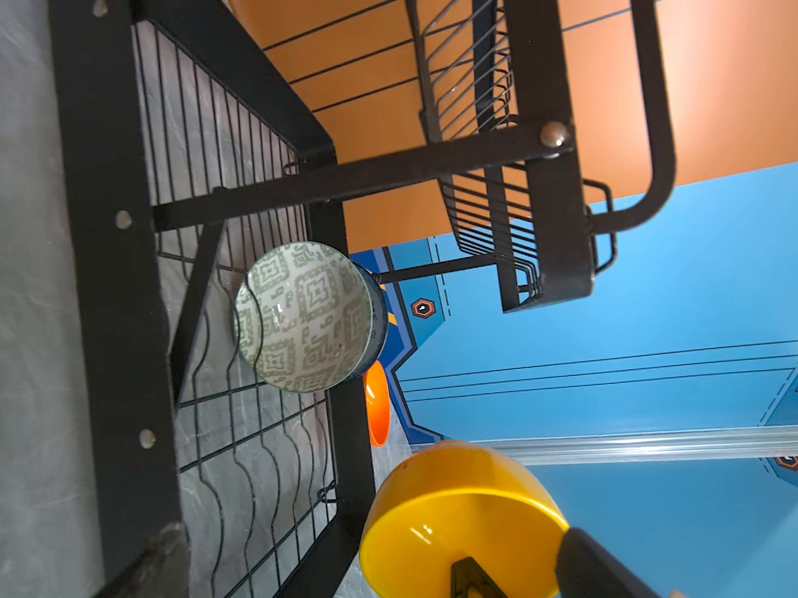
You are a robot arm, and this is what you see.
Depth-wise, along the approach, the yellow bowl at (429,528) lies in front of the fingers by 101 mm.
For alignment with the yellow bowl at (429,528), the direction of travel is right.
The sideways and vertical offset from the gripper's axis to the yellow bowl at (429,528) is 36 mm to the right and 121 mm down.
